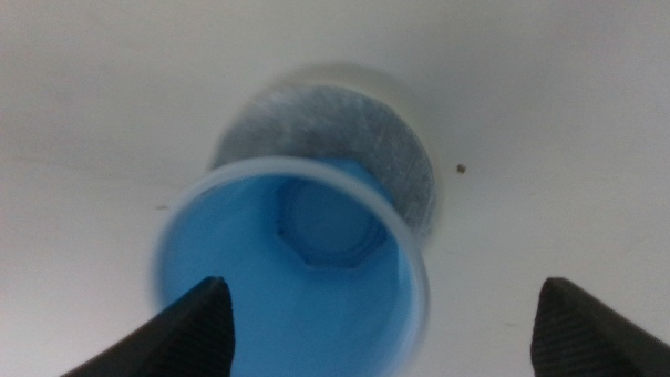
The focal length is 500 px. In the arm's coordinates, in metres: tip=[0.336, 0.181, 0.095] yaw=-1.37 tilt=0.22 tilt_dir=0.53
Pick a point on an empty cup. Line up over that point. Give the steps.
Empty cup: at (294, 269)
Where the gripper would land: (383, 243)
Gap right in the picture ~ -0.035 m
Gap up in the picture ~ -0.011 m
Picture right, in the arm's axes = (cos(yaw), sin(yaw)) = (cos(-1.37), sin(-1.37)) = (0.199, -0.980)
Picture up, in the arm's axes = (-sin(yaw), cos(yaw)) = (0.980, 0.199)
Move = gap right * picture right + gap up * picture up = -0.035 * (0.199, -0.980) + (-0.011) * (0.980, 0.199) = (-0.018, 0.032) m
Goal = tip + move = (0.336, 0.181) + (-0.018, 0.032) = (0.318, 0.213) m
Distance to move = sqrt((-0.018)**2 + 0.032**2) = 0.037 m
Lined up to begin with (within 0.02 m)? 0.037 >= 0.02, so no
